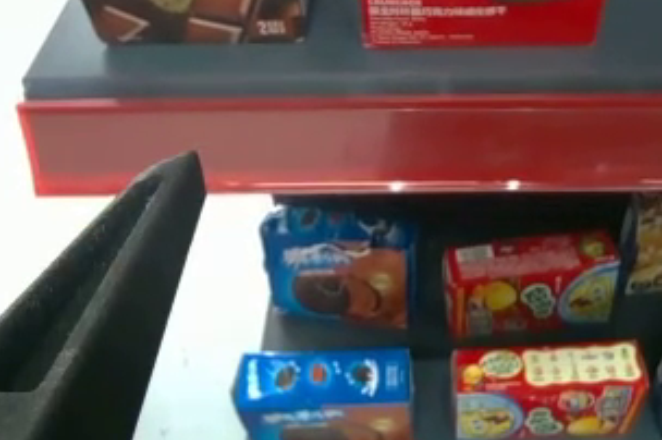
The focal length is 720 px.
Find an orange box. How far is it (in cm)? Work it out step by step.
Position in the image: (536, 390)
Endpoints: (456, 396), (647, 386)
Size in the image = √((647 − 456)² + (396 − 386)²) = 191 px
Physical size ≈ 14.4 cm
Depth = focal length × physical size ÷ size in the image = 720 × 14.4 ÷ 191 = 54.3 cm
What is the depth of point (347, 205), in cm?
53.2
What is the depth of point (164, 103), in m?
0.26
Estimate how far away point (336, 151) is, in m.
0.27
